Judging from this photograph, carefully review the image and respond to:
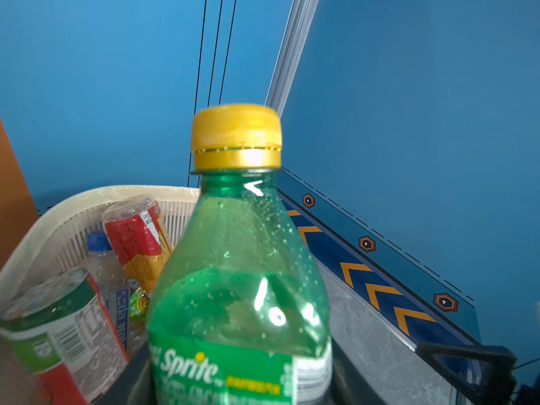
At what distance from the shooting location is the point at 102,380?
0.175 metres

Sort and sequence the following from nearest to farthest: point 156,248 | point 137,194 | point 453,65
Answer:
point 156,248 → point 137,194 → point 453,65

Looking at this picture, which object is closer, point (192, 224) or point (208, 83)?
point (192, 224)

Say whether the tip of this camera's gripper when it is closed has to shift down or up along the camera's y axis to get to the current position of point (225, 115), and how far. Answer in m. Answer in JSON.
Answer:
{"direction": "up", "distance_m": 0.074}

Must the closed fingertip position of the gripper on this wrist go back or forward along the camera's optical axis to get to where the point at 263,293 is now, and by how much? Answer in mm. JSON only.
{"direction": "back", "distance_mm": 36}

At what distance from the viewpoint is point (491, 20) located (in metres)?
0.423

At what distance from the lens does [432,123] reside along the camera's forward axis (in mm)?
507

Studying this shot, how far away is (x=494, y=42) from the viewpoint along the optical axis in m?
0.429

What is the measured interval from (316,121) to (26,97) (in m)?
0.600

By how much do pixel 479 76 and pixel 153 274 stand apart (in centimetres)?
61.1

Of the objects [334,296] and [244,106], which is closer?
[244,106]

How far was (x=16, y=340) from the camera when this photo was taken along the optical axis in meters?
0.137

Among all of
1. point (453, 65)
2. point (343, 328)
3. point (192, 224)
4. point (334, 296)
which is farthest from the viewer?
point (334, 296)

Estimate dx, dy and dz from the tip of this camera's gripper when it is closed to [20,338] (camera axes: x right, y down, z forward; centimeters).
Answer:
(-16.1, 4.0, 4.4)

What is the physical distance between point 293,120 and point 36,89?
575 mm

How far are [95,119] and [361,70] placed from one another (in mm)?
564

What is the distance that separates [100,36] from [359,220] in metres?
0.666

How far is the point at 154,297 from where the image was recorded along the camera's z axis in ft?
0.201

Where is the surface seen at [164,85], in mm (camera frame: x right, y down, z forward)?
(-206, -213, 415)

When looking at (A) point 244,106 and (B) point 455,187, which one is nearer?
(A) point 244,106

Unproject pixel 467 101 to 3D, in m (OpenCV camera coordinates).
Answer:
(0.359, -0.176, 0.468)

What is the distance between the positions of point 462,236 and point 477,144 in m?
0.180

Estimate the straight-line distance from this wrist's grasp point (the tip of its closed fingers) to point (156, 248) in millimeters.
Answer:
194

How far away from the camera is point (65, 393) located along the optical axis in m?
0.157

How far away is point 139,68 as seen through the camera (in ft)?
1.188

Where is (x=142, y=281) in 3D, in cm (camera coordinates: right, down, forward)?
(-15.1, 8.6, 25.0)

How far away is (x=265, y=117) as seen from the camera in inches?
2.82
